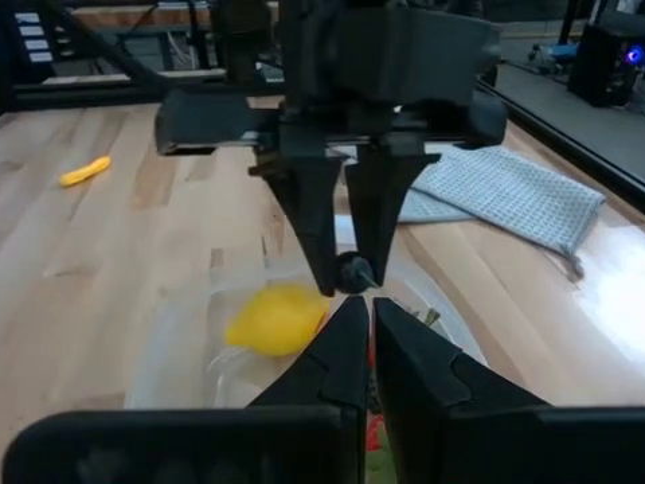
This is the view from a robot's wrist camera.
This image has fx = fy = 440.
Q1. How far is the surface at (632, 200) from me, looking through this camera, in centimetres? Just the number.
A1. 41.9

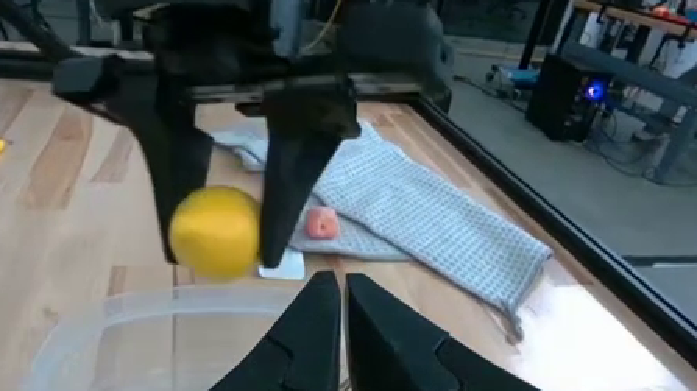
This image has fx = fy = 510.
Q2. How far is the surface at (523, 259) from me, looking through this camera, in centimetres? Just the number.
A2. 45.2

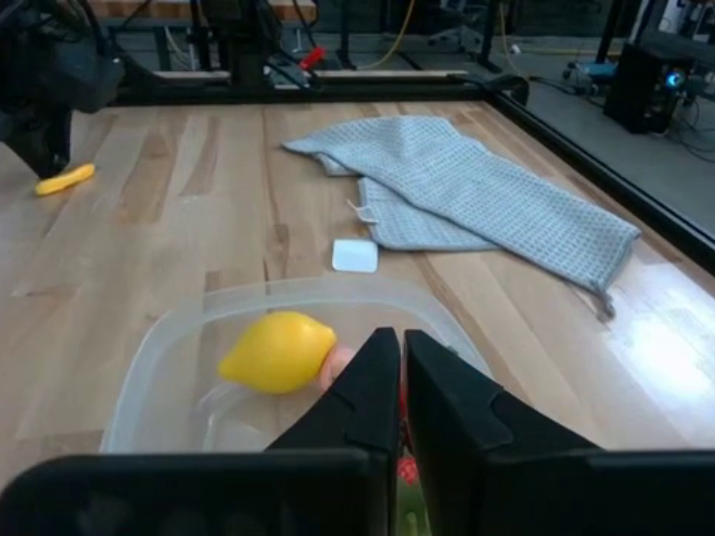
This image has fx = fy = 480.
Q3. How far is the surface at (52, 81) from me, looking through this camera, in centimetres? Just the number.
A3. 39.6

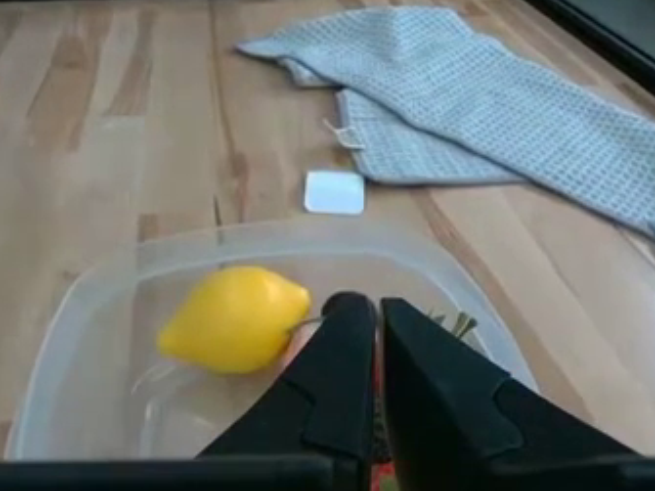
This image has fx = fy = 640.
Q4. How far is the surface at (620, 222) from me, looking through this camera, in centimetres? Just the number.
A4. 37.7

